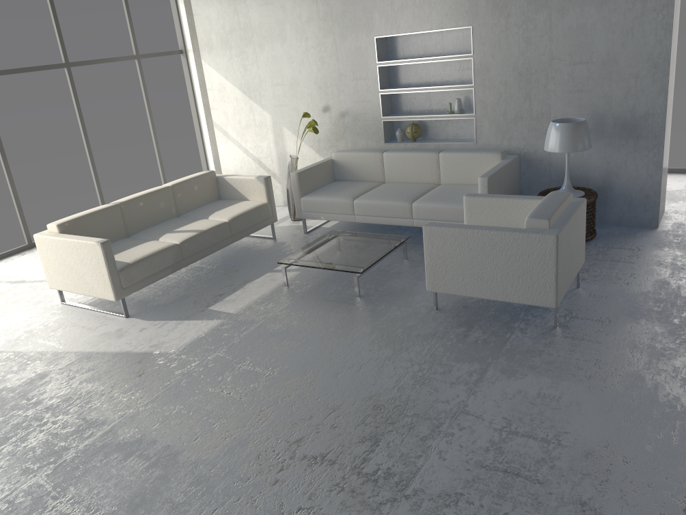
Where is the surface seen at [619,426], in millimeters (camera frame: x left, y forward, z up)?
(-1207, 2644, -737)

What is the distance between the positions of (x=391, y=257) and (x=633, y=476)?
9.13ft

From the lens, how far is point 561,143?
14.9 feet

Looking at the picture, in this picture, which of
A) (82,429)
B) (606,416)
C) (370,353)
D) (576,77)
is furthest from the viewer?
(576,77)

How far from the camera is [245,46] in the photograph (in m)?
6.36

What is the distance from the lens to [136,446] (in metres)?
2.89

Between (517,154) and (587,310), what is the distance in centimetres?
199

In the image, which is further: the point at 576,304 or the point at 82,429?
the point at 576,304

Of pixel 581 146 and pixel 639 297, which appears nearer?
pixel 639 297

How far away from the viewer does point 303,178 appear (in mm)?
5609

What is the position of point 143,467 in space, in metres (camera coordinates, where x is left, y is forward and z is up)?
(0.90, 2.74, -0.95)

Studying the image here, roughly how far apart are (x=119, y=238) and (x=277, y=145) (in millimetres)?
2268

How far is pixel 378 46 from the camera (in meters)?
5.62

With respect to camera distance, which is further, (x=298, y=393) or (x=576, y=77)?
(x=576, y=77)

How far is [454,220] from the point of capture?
486 centimetres

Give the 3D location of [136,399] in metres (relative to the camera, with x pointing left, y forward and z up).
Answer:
(1.12, 3.29, -0.77)

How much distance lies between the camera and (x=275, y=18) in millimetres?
6052

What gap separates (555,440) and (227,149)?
533 cm

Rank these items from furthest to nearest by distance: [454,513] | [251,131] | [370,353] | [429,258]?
1. [251,131]
2. [429,258]
3. [370,353]
4. [454,513]

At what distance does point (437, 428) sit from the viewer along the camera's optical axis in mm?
2772

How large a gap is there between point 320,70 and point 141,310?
118 inches

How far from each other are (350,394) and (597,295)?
5.93ft

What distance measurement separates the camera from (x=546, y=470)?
2438 mm
